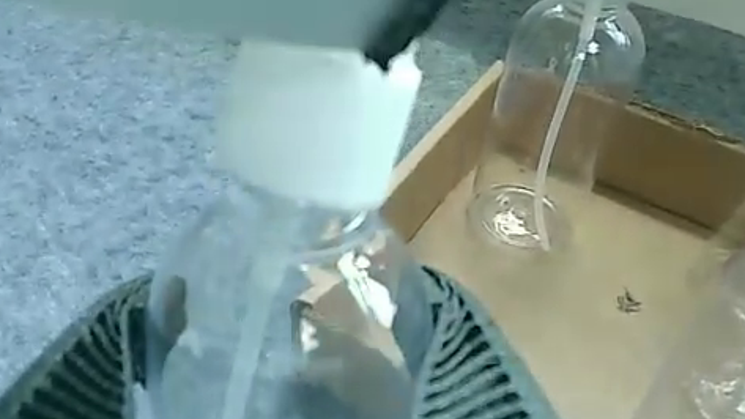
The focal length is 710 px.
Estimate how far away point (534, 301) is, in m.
0.253
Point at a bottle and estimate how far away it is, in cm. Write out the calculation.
Pixel: (577, 51)
Edge pixels: (521, 21), (642, 61)
Span in pixels = √((642 − 521)² + (61 − 21)²) = 127 px
True span ≈ 3.9 cm
Distance = focal length × true span ÷ span in pixels = 710 × 3.9 ÷ 127 = 21.8 cm
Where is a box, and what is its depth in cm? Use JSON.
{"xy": [594, 320], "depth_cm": 24.8}
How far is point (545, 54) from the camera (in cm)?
23.0
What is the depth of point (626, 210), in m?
0.288
